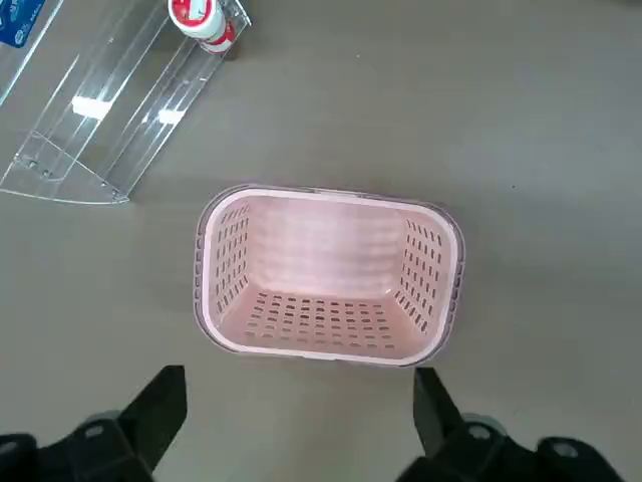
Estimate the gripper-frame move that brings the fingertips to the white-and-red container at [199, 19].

left 5.3 inches, up 10.4 inches, forward 12.0 inches

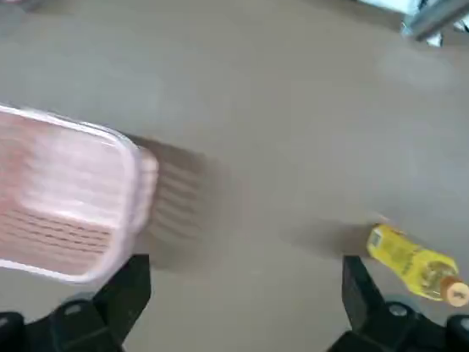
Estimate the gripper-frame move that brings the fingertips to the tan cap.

right 8.5 inches, down 5.0 inches, forward 7.7 inches

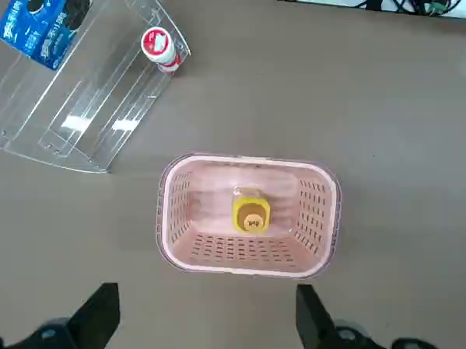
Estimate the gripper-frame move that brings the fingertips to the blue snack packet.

left 9.3 inches, up 9.1 inches, forward 10.1 inches

